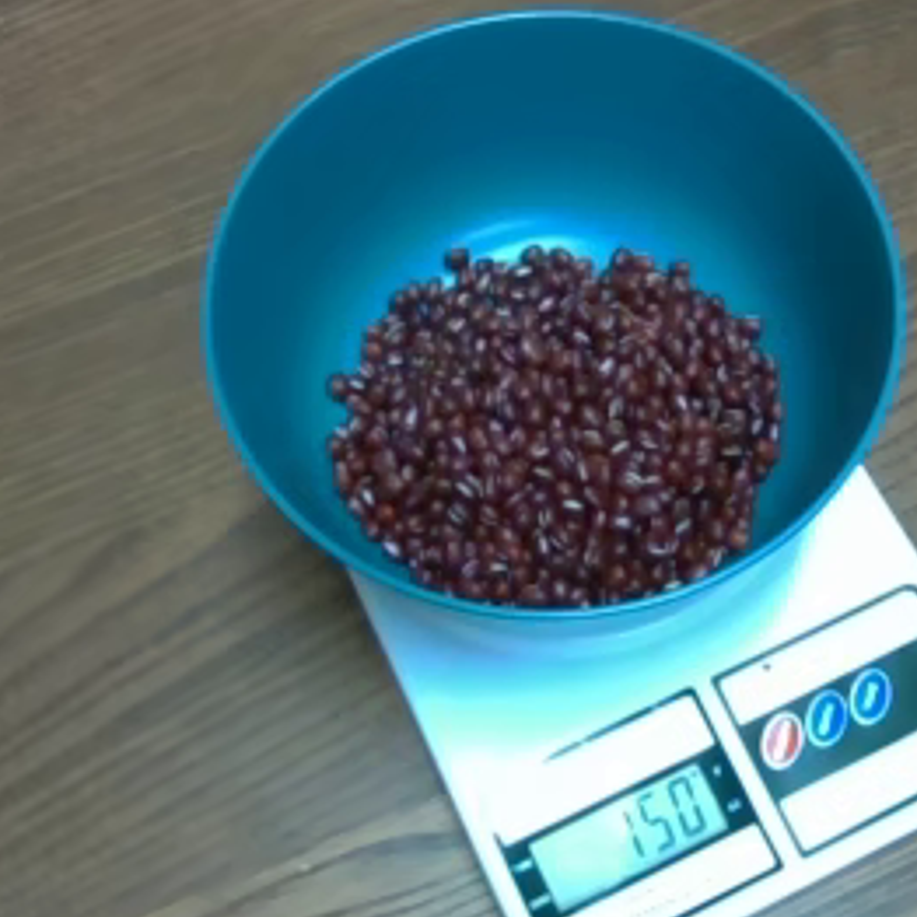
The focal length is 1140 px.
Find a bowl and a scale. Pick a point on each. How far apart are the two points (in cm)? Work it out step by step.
Bowl: at (582, 134), depth: about 32.6 cm
Scale: at (691, 750), depth: about 32.0 cm
Difference in the image plane: about 17.9 cm
Depth difference = 32.6 - 32.0 = 0.6 cm
Total distance = sqrt(difference in the image plane^2 + depth difference^2) = sqrt(17.9^2 + 0.6^2) = 17.9 cm
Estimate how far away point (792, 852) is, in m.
0.32
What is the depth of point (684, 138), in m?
0.32
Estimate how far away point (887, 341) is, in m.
0.27
